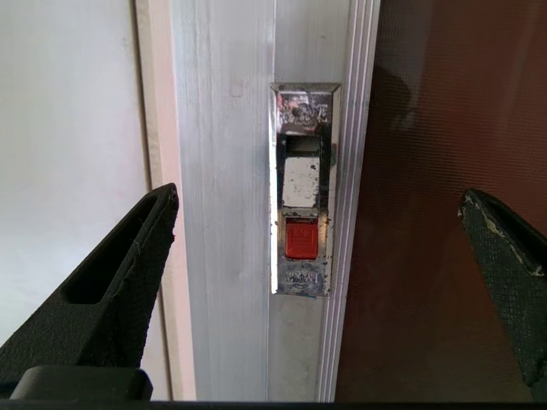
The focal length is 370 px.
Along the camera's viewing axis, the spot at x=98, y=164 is 0.420 m out.
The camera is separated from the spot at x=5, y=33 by 0.384 m.
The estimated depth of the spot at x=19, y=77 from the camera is 0.400 m.
